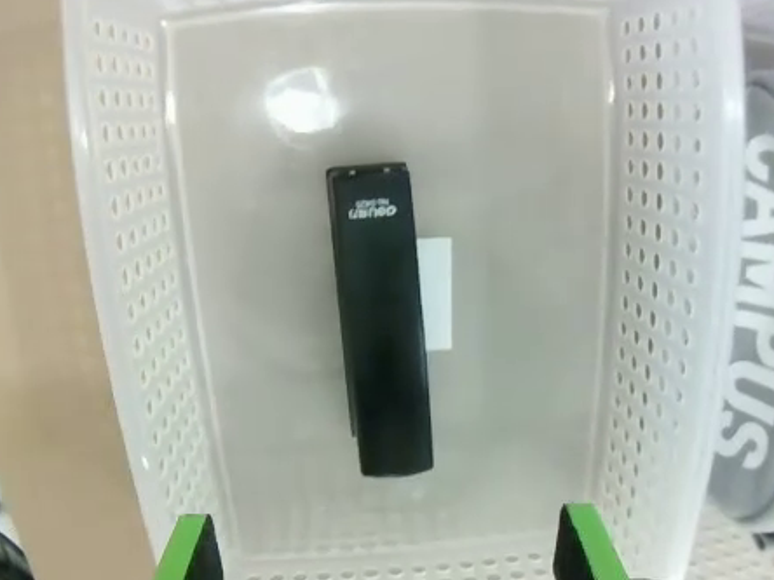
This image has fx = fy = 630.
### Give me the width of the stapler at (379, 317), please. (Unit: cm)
3 centimetres

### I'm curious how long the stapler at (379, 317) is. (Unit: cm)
11 centimetres

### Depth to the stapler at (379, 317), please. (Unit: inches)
9 inches

